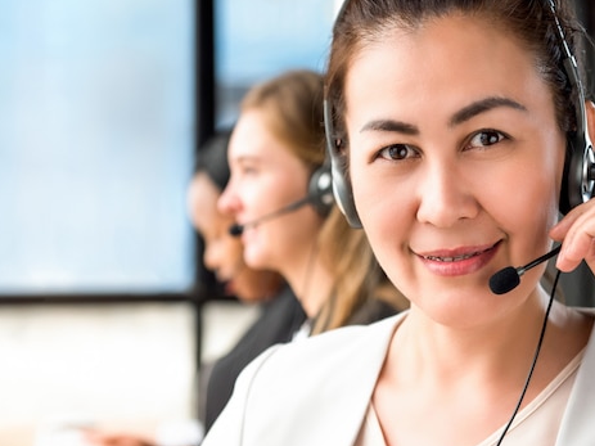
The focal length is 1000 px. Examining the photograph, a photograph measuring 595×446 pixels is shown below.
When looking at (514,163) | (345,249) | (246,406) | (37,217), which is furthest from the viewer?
(37,217)

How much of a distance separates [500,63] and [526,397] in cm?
37

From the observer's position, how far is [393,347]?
1237mm

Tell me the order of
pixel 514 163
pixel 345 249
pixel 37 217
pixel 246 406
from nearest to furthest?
pixel 514 163, pixel 246 406, pixel 345 249, pixel 37 217

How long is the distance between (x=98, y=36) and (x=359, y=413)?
2.99 m

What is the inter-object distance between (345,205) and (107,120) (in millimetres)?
2891

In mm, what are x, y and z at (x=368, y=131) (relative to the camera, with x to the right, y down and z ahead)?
(77, -99, 1077)

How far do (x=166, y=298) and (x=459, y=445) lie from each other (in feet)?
9.71

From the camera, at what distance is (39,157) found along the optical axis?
3.89 m

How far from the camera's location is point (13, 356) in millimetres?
3848

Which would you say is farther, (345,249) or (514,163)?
(345,249)

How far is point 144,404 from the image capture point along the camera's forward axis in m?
3.88

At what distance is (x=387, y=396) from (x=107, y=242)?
2.88 meters

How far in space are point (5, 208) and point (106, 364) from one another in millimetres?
714

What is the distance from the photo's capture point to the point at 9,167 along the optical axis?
12.7 feet

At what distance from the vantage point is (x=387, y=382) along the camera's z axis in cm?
120

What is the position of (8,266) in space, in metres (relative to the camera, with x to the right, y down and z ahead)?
(-1.13, 0.17, 3.93)

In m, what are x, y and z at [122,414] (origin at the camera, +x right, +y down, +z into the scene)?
(-0.66, 0.73, 3.81)

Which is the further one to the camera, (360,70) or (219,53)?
(219,53)

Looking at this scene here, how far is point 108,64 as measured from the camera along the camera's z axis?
12.7ft

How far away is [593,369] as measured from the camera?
1063 mm

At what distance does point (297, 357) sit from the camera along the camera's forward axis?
4.20 feet
